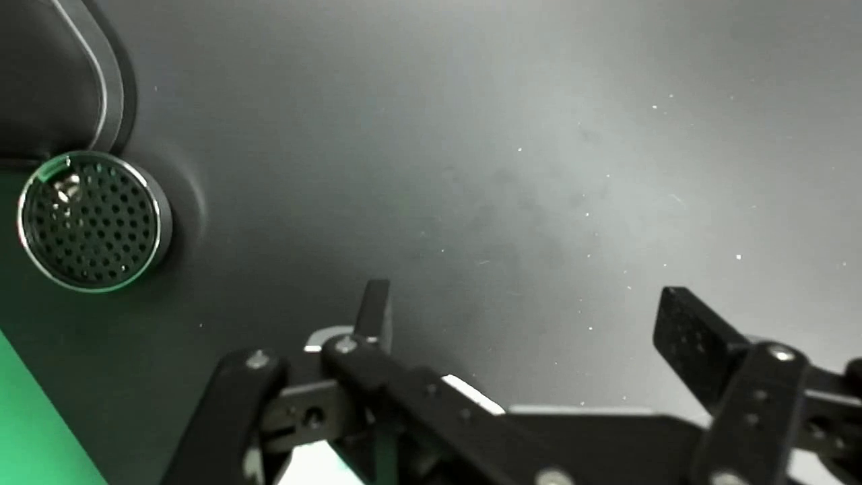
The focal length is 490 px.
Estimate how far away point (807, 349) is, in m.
0.36
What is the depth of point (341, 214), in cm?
34.8
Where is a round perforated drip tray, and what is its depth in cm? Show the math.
Pixel: (93, 223)
Edge pixels: (48, 160), (137, 278)
Span in pixels = √((137 - 48)² + (278 - 160)²) = 148 px
Physical span ≈ 9.0 cm
Distance from the camera = focal length · physical span / span in pixels = 490 · 9.0 / 148 = 29.8 cm
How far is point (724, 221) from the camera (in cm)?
34.7
